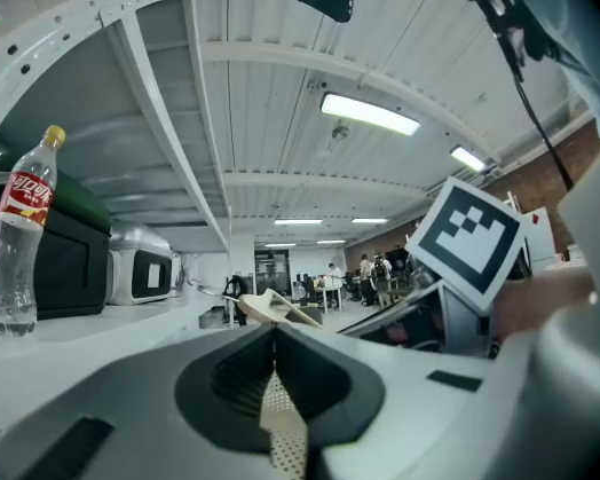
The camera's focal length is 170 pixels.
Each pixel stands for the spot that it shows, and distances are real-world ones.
<question>Next, the distance between the spot at pixel (171, 324) and the spot at pixel (350, 85). Tell me briefly.</question>
<answer>Best guess: 7.4 ft.</answer>
<question>Next, the distance between the spot at pixel (183, 165) and the spot at pixel (220, 123). Tell me briefly.</question>
<answer>Best guess: 5.9 ft.</answer>
<question>Next, the distance between the spot at pixel (355, 118) and the spot at pixel (387, 223). Tell me briefly.</question>
<answer>Best guess: 14.2 ft.</answer>
<question>Now determine: the spot at pixel (387, 223) or the spot at pixel (183, 165), which is farther from the camera? Tell me briefly.</question>
<answer>the spot at pixel (387, 223)</answer>
<question>Give me the depth of the spot at pixel (355, 118). Tell me briefly.</question>
<answer>I'd say 4.8 ft.</answer>
<question>Report the depth value at the spot at pixel (220, 123). Tell me briefly.</question>
<answer>The camera is 5.4 ft from the spot at pixel (220, 123).</answer>
<question>Report the depth value at the spot at pixel (310, 253). Tell me briefly.</question>
<answer>Roughly 17.5 ft from the viewpoint.</answer>
